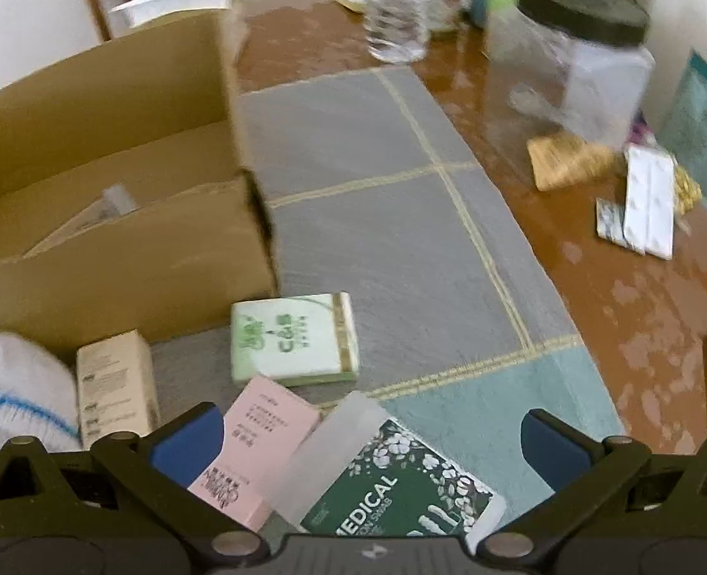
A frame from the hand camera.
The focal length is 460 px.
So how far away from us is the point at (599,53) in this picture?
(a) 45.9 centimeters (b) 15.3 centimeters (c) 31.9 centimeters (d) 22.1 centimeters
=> (d) 22.1 centimeters
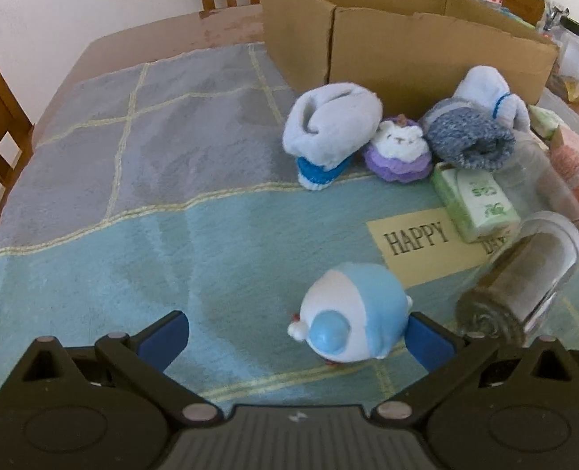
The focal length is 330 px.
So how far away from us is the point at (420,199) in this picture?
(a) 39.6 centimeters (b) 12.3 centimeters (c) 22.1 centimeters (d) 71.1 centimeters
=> (c) 22.1 centimeters
